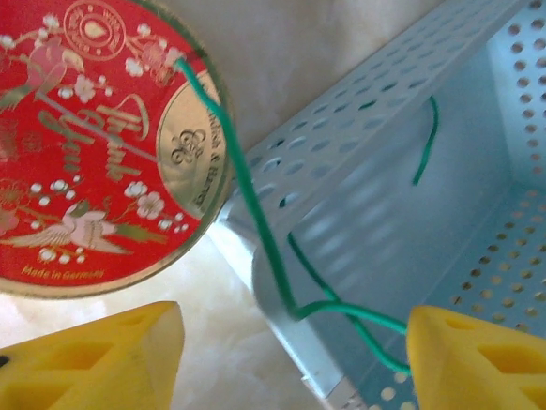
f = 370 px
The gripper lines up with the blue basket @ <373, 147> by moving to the right.
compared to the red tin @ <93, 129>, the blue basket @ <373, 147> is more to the right in this shot.
